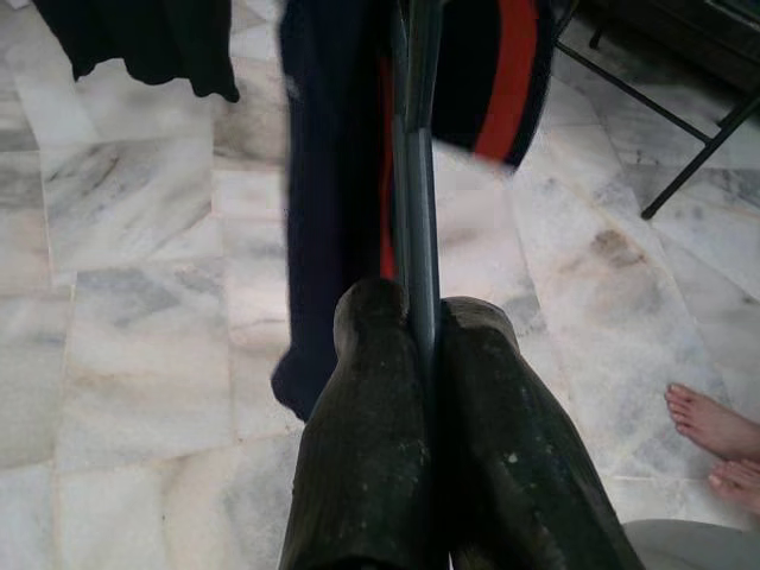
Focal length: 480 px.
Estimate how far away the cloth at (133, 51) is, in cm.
89.8
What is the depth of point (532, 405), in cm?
6.0
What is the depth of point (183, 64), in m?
0.94
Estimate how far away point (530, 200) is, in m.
1.08
